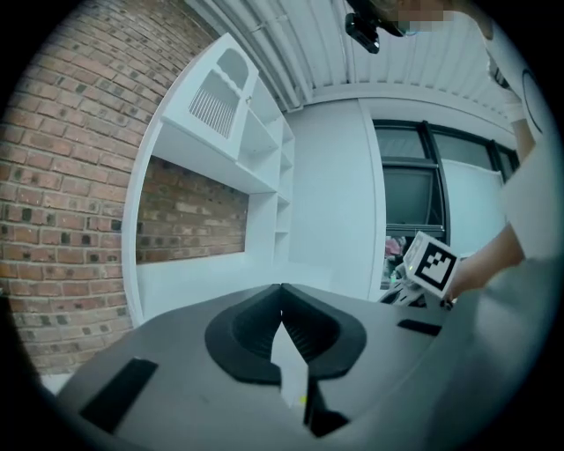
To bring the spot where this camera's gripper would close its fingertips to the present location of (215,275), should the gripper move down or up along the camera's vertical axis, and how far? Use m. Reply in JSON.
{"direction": "down", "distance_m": 0.227}

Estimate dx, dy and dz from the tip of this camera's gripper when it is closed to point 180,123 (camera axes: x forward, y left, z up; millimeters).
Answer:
(145, 281, 321)

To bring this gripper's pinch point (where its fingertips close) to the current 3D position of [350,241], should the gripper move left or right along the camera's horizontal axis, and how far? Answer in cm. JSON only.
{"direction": "right", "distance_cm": 62.9}

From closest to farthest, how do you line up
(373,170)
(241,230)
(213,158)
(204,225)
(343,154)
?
(213,158)
(204,225)
(241,230)
(373,170)
(343,154)

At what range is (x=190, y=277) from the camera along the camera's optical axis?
1.718 feet

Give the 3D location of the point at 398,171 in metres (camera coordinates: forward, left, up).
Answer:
(1.306, -1.492, 0.659)

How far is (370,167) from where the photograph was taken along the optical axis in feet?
3.68

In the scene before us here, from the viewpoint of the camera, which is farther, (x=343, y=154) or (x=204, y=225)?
(x=343, y=154)

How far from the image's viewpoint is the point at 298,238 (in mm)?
1322

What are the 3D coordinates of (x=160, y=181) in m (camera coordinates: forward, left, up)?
(0.450, 0.530, 0.184)

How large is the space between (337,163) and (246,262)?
1261 mm

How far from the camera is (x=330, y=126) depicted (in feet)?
4.26

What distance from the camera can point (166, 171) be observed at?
465mm

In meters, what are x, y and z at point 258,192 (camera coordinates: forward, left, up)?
(0.882, 0.157, 0.207)

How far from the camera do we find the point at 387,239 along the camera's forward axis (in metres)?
1.33

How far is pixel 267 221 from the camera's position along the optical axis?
860 mm

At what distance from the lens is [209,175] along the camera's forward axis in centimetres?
60.8

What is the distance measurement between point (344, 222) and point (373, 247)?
14.31 inches

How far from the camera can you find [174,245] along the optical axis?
1.742 feet

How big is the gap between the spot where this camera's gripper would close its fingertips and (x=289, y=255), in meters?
1.26

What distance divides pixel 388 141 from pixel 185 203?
240.6 cm

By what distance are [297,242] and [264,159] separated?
0.83m

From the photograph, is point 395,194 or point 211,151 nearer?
point 211,151

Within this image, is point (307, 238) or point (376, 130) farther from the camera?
point (376, 130)

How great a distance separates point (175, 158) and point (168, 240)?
365 mm

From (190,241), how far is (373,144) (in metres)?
1.78

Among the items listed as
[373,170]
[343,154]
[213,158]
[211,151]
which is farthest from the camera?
[343,154]
